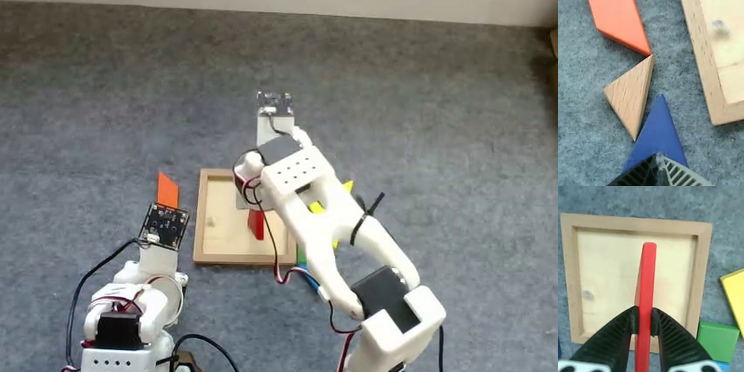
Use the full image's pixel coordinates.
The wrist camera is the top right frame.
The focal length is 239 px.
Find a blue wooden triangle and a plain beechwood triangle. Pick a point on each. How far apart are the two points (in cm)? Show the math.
Blue wooden triangle: at (658, 133), depth ≈ 12.7 cm
Plain beechwood triangle: at (629, 95), depth ≈ 13.1 cm
Offset in the image plane ≈ 2.6 cm
Depth offset = 13.1 - 12.7 = 0.4 cm
Distance = sqrt(offset in the image plane^2 + depth offset^2) = sqrt(2.6^2 + 0.4^2) = 2.6 cm
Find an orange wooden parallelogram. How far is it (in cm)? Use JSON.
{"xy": [619, 21], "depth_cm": 13.4}
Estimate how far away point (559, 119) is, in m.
0.145
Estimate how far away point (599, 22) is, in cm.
13.6
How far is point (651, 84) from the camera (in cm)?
14.0
